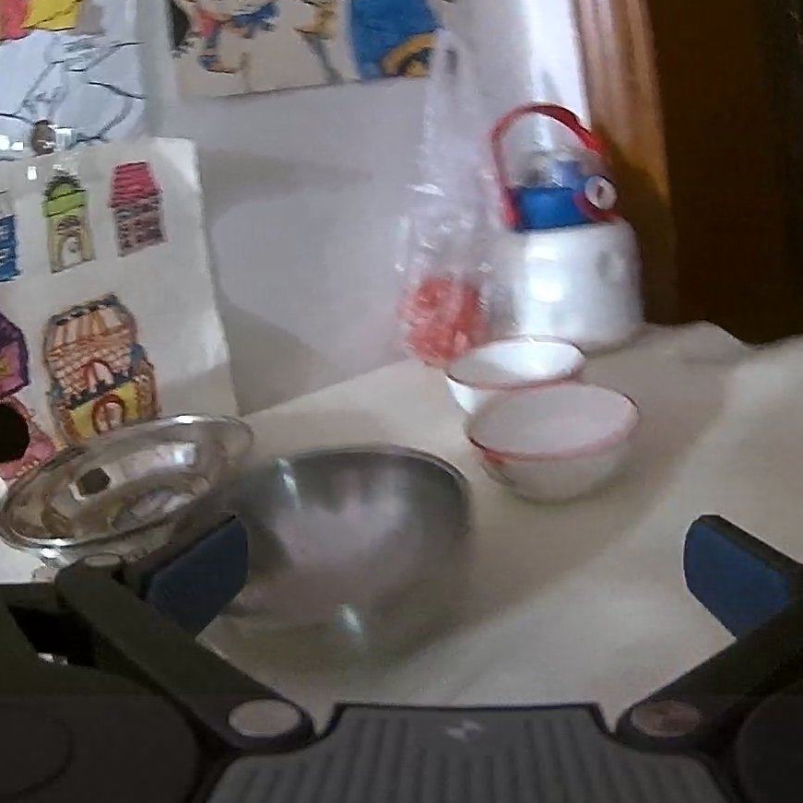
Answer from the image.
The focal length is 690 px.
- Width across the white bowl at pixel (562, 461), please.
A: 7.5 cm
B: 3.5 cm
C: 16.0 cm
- A: 7.5 cm
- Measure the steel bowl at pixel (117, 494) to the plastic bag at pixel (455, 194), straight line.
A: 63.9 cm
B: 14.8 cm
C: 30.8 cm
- C: 30.8 cm
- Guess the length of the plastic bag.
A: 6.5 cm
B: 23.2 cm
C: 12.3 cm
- B: 23.2 cm
